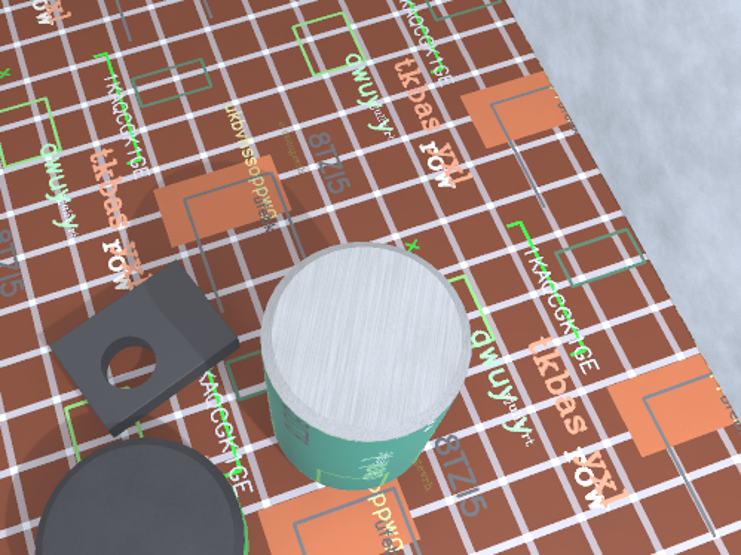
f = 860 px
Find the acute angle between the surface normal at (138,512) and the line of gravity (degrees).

0 deg.

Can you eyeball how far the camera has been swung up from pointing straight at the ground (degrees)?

23 deg.

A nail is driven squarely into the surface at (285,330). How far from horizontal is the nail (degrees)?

90 deg.

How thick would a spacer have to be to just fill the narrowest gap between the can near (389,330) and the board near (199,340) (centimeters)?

2.4 cm.

